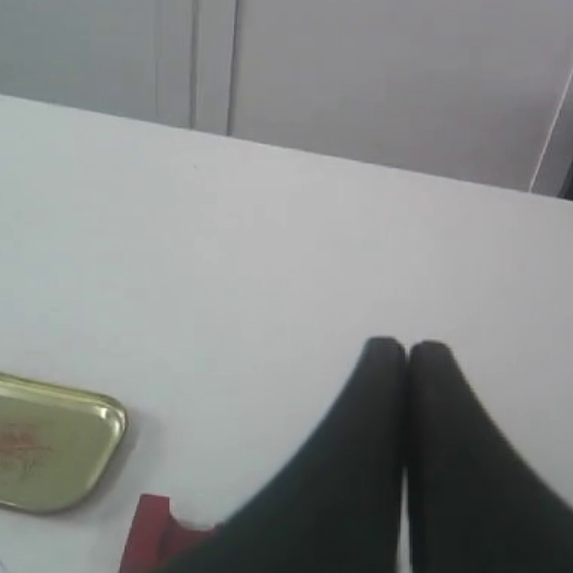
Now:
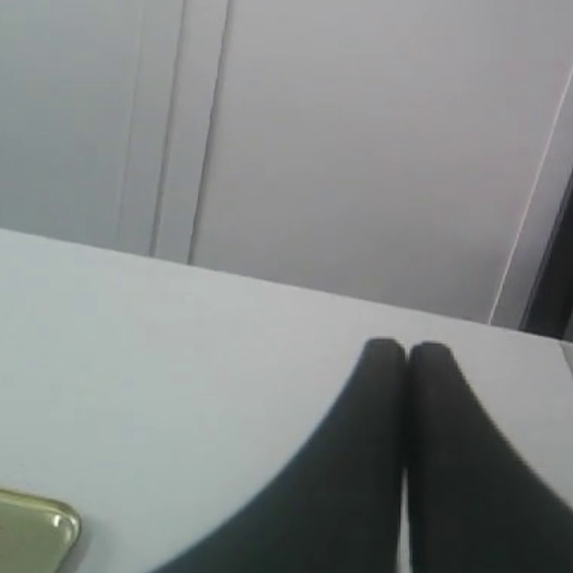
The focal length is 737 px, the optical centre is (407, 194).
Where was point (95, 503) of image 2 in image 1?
[141, 393]
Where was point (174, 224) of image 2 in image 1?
[203, 91]
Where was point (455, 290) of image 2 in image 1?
[497, 153]
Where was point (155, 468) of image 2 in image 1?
[198, 357]
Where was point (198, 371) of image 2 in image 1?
[236, 253]
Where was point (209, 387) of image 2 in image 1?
[247, 270]
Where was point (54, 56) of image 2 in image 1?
out of view
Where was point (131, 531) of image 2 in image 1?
[178, 421]
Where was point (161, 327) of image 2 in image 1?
[196, 207]
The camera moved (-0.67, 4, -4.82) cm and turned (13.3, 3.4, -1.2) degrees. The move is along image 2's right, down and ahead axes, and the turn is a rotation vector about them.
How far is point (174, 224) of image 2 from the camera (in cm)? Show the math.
Match in image 1: (203, 91)
Lens distortion: small
Corrected for the turn = (203, 91) rotated by (-13.3, -3.4, 1.2) degrees = (157, 258)
Parallax in y = 258 - 224 = 34 px
Pixels from centre = 258 - 194 = 64 px
Depth = (focal length * move down - pixels from centre * move ahead) / parallax = (737 * 4 - 64 * (-4.82)) / 34 = (2948 - (-308.48)) / 34 = 3256.48 / 34 = 95.8 cm
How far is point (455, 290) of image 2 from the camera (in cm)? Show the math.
Match in image 1: (497, 153)
Lens distortion: small
Corrected for the turn = (497, 153) rotated by (-13.3, -3.4, 1.2) degrees = (453, 327)
Parallax in y = 327 - 290 = 37 px
Pixels from centre = 327 - 194 = 133 px
Depth = (focal length * move down - pixels from centre * move ahead) / parallax = (737 * 4 - 133 * (-4.82)) / 37 = (2948 - (-641.06)) / 37 = 3589.06 / 37 = 97.0 cm
